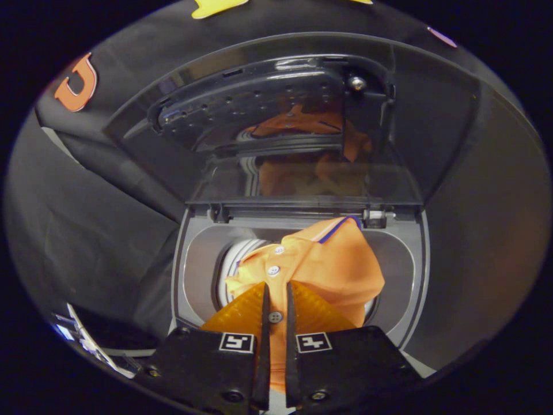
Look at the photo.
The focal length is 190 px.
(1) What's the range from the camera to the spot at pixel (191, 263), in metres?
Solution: approx. 0.264 metres
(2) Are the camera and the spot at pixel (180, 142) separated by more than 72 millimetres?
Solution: yes
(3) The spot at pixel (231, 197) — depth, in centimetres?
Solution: approx. 24.0 centimetres
